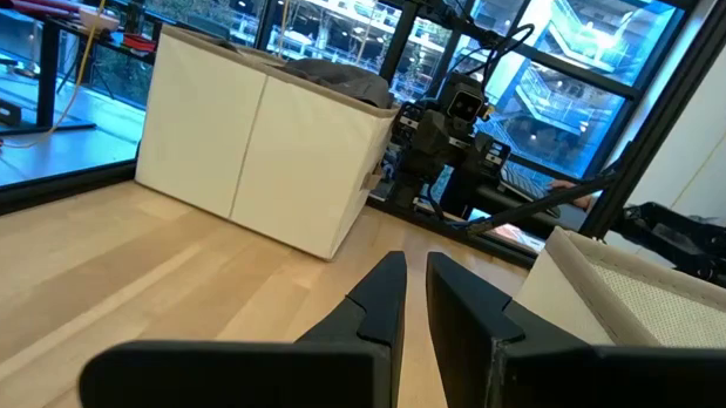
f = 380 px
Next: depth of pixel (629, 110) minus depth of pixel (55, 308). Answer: 303.3 centimeters
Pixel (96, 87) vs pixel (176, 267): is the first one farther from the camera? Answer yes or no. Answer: Yes
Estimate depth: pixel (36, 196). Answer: 39.6 centimeters
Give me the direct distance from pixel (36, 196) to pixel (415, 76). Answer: 320.5 centimeters
